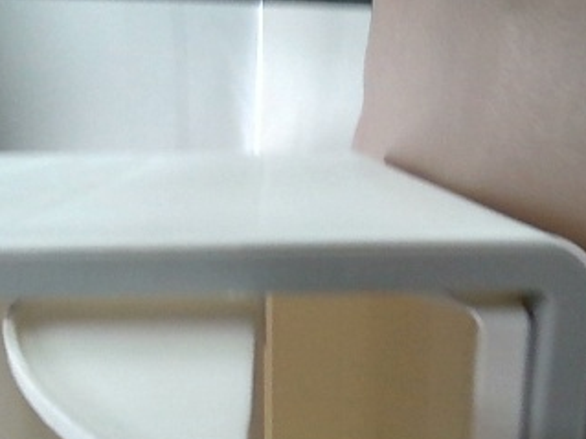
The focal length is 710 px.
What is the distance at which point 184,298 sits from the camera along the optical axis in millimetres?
171

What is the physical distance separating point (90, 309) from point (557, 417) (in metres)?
0.117

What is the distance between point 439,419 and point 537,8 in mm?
136

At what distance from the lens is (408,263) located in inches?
6.46

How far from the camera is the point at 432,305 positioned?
0.648 feet

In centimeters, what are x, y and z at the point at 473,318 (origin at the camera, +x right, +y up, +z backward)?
(4.5, -2.5, -17.8)

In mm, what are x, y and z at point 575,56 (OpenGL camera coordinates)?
(81, 46, -207)

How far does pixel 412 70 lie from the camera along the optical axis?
1.379 feet

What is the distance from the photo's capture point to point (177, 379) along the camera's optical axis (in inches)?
5.80

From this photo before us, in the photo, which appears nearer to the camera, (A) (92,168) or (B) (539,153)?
(B) (539,153)

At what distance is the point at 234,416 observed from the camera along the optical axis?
0.133 meters

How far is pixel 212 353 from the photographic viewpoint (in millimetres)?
160

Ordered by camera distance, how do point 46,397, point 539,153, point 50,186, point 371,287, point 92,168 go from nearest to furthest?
point 46,397, point 371,287, point 539,153, point 50,186, point 92,168

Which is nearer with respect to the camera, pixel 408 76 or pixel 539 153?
pixel 539 153

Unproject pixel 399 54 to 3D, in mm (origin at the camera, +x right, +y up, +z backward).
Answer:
(67, 104, -459)

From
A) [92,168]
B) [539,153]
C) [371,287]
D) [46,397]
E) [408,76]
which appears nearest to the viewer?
[46,397]

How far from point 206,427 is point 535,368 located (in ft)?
0.287

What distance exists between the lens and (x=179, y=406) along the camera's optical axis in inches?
5.36

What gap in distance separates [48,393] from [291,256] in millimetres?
60

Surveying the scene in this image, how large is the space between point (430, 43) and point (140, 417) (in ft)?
0.967

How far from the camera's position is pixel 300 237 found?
167 mm

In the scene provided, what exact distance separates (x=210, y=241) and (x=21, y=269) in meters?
0.043

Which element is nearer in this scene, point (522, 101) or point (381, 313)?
point (522, 101)
